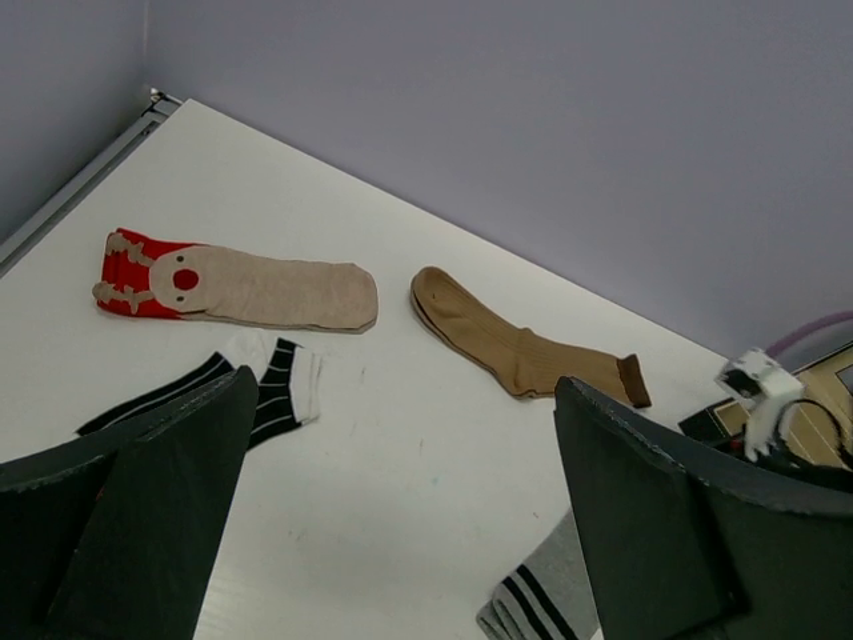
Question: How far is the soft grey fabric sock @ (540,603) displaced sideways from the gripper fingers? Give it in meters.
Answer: 0.104 meters to the right

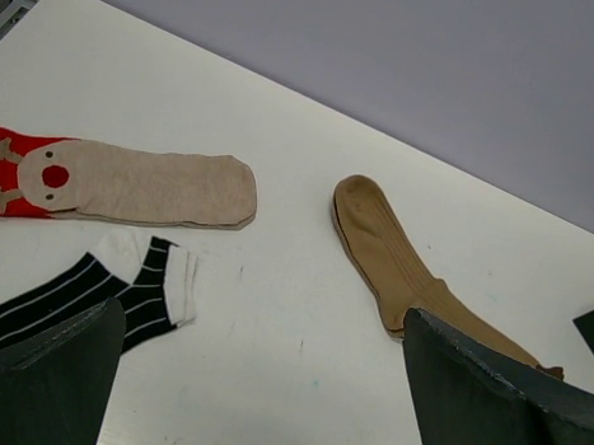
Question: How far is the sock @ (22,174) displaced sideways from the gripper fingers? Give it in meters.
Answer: 0.213 meters to the left

